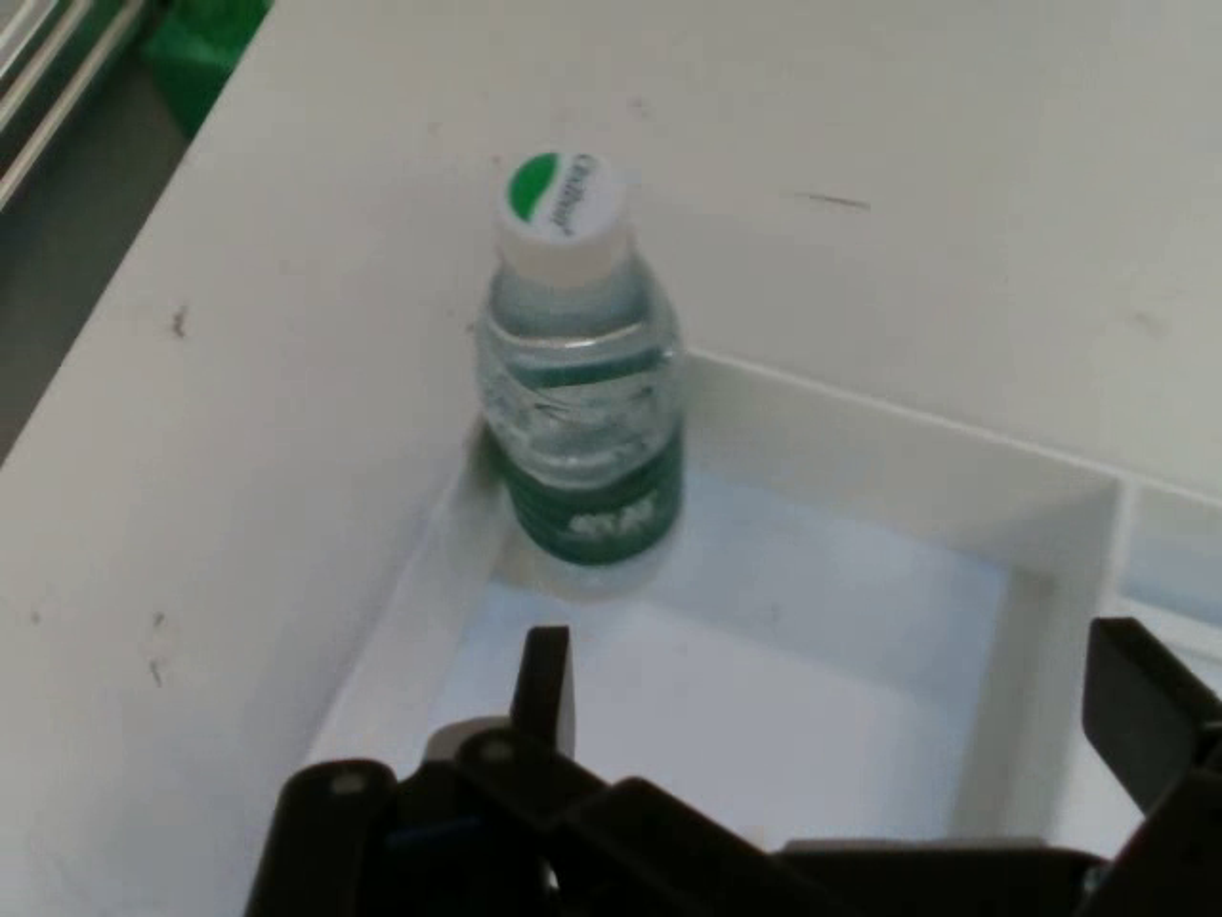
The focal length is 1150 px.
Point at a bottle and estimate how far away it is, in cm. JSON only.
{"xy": [573, 383], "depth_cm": 30.3}
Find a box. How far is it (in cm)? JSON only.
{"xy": [898, 478], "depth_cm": 39.1}
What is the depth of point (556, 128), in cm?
54.7
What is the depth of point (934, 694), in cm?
39.1
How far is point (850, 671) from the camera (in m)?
0.397
